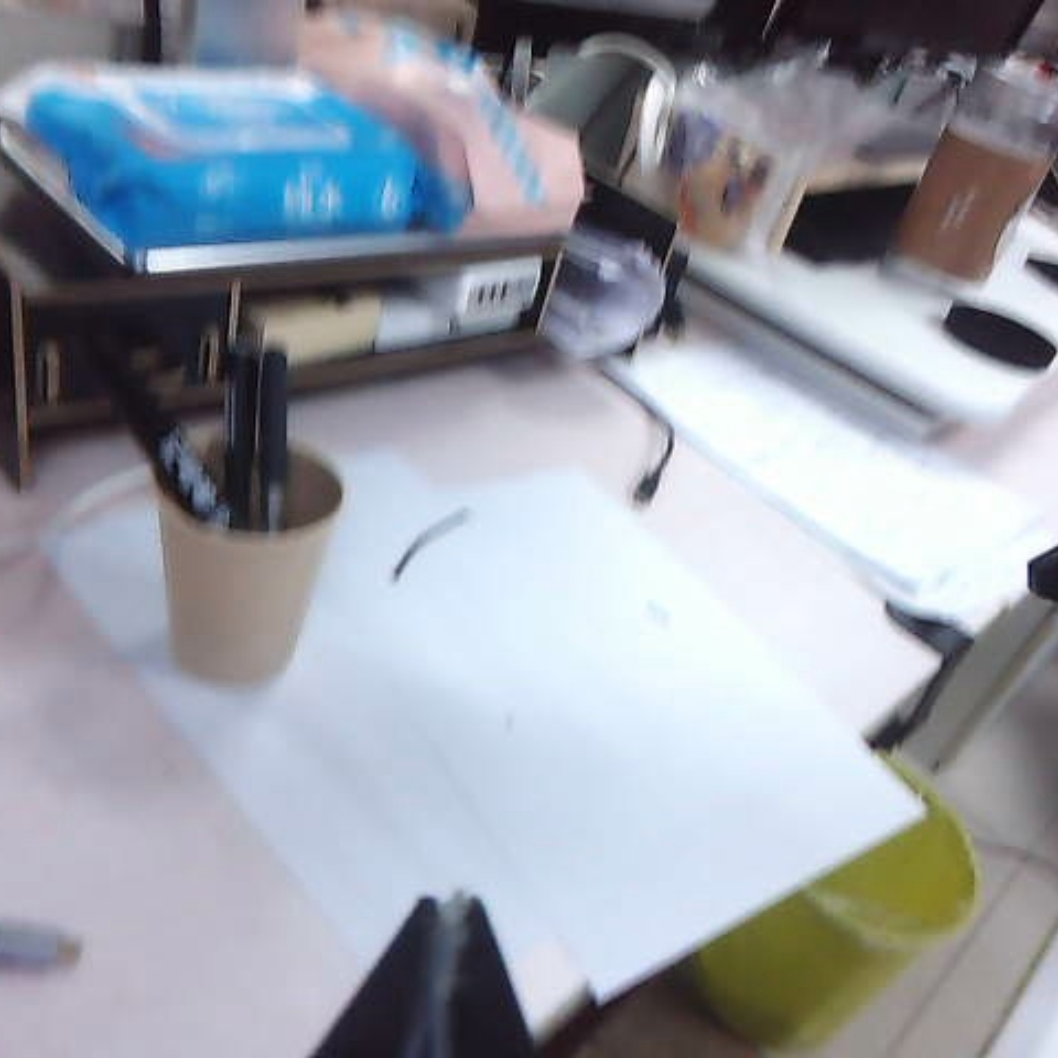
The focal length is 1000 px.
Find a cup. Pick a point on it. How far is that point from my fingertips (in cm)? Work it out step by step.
Where the fingertips would meet: at (454, 932), depth: about 9.5 cm
Cup: at (236, 583), depth: about 39.1 cm
Forward = object depth - fingertip depth = 39.1 - 9.5 = 29.6 cm
Right of the fingertips: about -11.4 cm
Down from the fingertips: about -1.8 cm
Total distance = sqrt(forward^2 + right^2 + down^2) = sqrt(29.6^2 + (-11.4)^2 + (-1.8)^2) = 31.8 cm
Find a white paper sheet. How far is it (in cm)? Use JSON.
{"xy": [536, 726], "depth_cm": 46.6}
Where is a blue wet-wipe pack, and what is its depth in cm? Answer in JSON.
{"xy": [177, 155], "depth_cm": 47.7}
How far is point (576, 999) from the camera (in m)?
0.36
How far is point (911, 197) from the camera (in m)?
1.06
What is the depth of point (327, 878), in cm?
37.6
